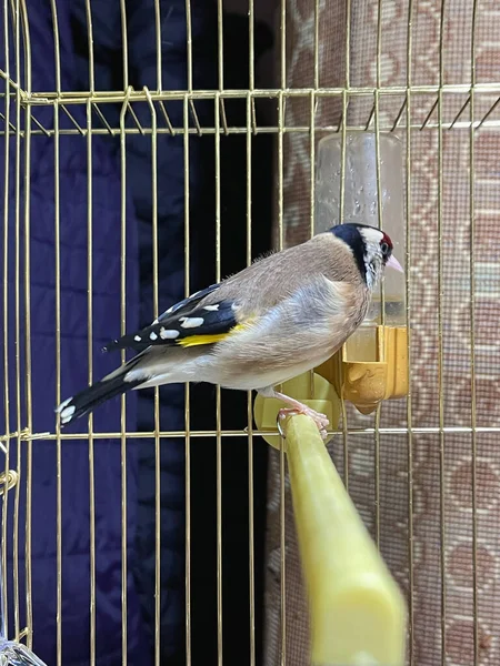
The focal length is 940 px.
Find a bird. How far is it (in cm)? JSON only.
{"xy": [256, 322], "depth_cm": 31.6}
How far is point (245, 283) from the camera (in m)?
0.326
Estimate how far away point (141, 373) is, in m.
0.317
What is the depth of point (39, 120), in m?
0.429
